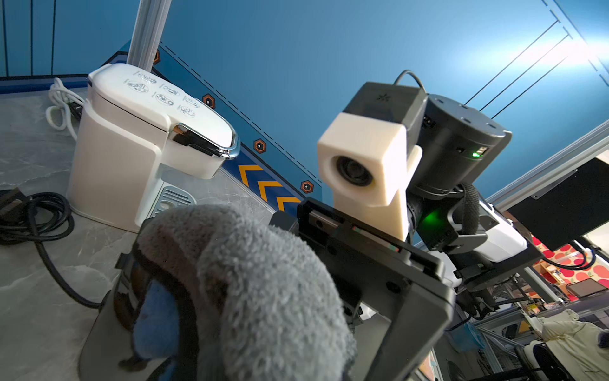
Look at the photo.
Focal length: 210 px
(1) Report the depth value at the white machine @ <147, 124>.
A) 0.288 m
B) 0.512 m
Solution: A) 0.288 m
